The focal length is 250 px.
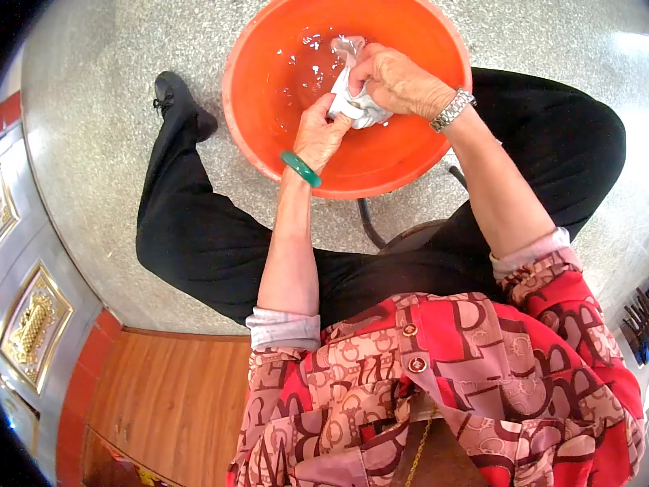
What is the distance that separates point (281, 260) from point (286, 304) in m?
0.051

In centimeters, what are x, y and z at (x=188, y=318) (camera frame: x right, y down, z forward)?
(-63.2, 34.2, 99.3)

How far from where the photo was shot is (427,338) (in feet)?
0.542

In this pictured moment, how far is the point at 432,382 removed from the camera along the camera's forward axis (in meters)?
0.135

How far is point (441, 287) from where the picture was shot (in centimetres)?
27.4

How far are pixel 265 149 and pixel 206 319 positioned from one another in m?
0.910

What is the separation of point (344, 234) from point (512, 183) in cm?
55.0

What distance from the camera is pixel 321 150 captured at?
0.276 m

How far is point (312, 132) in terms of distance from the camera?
0.887 feet

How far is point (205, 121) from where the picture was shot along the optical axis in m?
0.485

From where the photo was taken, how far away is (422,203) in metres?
0.640

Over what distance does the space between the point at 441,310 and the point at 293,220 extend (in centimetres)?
18.6

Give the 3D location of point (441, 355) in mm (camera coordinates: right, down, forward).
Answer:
(81, 80, 150)

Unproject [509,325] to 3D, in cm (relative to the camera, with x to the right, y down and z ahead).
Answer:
(14.1, 6.5, 14.6)

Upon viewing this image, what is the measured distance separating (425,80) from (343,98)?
0.376ft

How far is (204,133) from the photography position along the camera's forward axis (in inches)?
18.49

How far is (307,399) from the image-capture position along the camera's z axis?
0.173 m
